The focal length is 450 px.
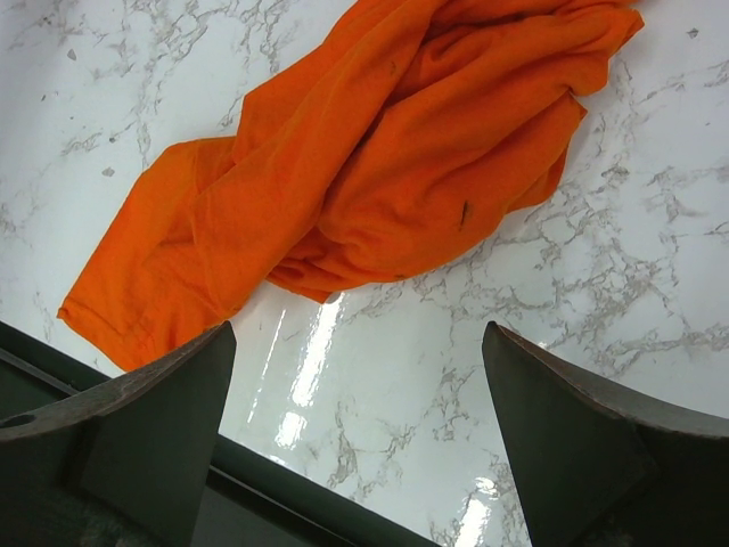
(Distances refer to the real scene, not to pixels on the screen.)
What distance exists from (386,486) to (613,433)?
213 millimetres

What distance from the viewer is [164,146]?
0.317m

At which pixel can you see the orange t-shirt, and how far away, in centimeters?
[365,160], 21.2 centimeters

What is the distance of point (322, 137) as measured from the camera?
0.681 ft

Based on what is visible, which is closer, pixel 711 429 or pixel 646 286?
pixel 711 429

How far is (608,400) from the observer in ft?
0.273

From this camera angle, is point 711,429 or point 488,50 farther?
point 488,50

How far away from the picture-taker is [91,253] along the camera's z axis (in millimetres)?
329

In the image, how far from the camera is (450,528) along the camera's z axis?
0.250 metres

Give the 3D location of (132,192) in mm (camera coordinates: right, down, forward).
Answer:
(-162, -58, 312)

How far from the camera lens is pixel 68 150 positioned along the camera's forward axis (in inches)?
13.40

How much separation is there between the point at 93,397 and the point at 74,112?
339 millimetres

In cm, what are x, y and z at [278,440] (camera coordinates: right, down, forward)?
(-5.3, 10.5, 28.1)

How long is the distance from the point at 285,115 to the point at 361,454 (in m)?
0.209

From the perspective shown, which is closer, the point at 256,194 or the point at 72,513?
the point at 72,513

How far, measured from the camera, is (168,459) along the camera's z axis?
0.100m

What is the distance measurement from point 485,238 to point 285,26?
0.199 metres

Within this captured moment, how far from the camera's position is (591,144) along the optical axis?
9.54 inches
